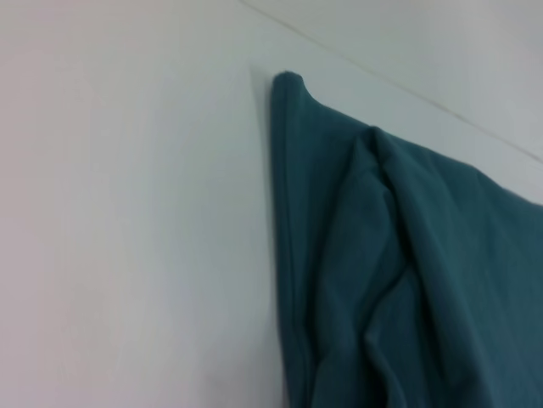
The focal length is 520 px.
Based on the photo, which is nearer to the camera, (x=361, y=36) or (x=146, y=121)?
(x=146, y=121)

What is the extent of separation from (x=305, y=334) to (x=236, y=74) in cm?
14.6

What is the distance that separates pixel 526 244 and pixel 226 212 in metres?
0.23

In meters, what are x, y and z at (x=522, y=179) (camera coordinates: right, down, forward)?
(0.220, -0.024, 0.448)

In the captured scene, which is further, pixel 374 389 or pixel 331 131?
pixel 331 131

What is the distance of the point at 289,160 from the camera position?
0.27 metres

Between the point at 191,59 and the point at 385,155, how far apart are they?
0.382 feet

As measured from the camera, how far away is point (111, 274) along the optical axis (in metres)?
0.19

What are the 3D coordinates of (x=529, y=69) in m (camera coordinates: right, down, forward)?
(0.301, -0.158, 0.596)

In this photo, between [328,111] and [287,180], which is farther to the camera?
[328,111]

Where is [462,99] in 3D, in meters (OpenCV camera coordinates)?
(0.169, -0.093, 0.448)

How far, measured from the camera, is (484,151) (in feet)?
1.40

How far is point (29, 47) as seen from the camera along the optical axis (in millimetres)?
217

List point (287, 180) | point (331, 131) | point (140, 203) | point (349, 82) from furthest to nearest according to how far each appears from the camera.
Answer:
point (349, 82) → point (331, 131) → point (287, 180) → point (140, 203)

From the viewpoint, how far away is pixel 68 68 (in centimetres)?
22.3

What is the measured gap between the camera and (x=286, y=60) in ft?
1.05

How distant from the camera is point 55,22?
0.23 metres

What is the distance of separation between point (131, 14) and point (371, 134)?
0.14 meters

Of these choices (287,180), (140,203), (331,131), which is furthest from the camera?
(331,131)

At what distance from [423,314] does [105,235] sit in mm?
145

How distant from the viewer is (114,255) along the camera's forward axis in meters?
0.20

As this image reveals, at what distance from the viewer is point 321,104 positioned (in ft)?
1.01
